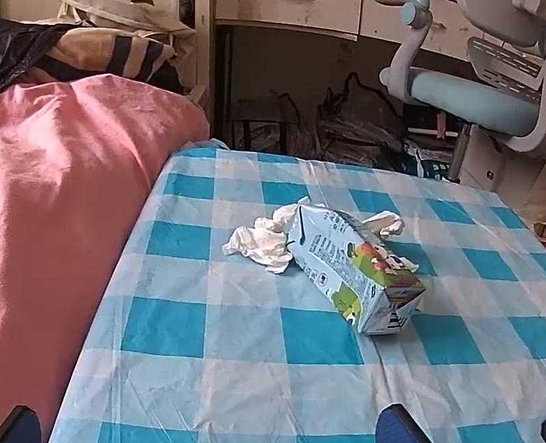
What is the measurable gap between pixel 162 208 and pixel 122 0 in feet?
2.34

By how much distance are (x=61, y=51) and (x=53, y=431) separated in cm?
66.5

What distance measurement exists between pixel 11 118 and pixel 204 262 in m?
0.39

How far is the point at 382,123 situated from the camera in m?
1.66

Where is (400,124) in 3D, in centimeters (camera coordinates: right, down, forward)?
(54.0, -42.1, 168.3)

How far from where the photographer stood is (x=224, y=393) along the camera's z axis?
23.7 cm

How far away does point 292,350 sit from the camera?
28.0 centimetres

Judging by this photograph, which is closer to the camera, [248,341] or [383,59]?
[248,341]

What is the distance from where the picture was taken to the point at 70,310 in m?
0.28

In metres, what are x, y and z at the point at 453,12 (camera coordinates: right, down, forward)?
(0.575, -0.663, 1.096)

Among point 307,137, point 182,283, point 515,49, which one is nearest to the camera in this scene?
point 182,283

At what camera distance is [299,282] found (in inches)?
13.80

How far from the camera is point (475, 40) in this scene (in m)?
0.72

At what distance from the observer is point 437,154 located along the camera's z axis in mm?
1517

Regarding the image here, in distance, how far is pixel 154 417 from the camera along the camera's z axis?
213 mm

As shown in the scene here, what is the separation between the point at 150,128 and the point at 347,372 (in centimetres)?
43.9

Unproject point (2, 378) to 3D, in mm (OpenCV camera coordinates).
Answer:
(-162, 91, 199)

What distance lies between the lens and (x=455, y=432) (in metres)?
0.23

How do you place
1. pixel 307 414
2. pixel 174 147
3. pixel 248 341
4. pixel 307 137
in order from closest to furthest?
pixel 307 414 → pixel 248 341 → pixel 174 147 → pixel 307 137

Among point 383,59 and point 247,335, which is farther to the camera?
point 383,59

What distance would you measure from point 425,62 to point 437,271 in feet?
3.48

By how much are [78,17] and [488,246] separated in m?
1.04
